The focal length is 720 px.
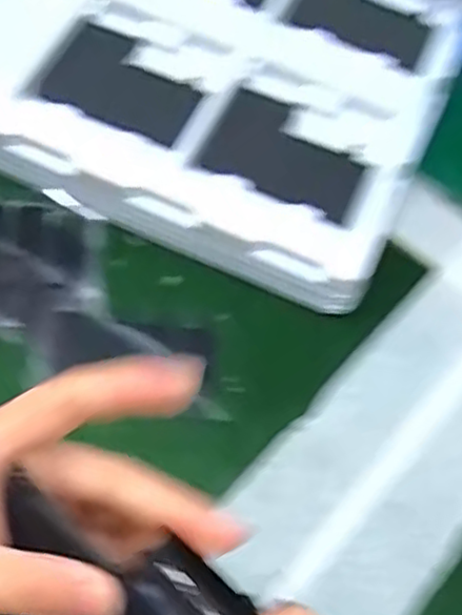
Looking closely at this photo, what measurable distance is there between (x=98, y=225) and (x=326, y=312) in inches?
5.07

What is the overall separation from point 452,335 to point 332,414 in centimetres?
8.4

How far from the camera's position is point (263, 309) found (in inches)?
14.99

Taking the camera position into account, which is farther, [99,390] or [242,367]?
[242,367]

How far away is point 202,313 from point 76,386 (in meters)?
0.16

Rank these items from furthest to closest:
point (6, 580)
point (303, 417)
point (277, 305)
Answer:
point (277, 305), point (303, 417), point (6, 580)

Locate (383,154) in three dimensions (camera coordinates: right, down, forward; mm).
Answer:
(82, -82, 417)

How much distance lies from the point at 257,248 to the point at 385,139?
0.11m

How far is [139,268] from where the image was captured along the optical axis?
376mm

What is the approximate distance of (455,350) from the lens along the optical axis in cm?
38.4

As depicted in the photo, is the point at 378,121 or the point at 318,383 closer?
the point at 318,383

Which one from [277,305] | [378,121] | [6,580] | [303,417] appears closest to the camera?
[6,580]

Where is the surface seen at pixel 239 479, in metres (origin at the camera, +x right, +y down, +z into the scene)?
(0.004, 0.080, 0.324)

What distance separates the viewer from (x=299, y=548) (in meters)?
0.31

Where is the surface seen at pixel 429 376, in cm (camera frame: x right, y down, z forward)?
(10.0, 3.7, 37.3)

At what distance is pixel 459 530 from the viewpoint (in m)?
0.33

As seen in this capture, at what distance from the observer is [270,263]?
1.201ft

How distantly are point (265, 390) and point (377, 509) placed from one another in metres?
0.08

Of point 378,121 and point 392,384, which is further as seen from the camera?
point 378,121

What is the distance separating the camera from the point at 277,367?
363 mm

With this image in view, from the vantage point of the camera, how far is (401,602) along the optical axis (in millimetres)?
307

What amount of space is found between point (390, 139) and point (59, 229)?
19.0 centimetres

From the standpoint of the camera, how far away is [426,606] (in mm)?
308
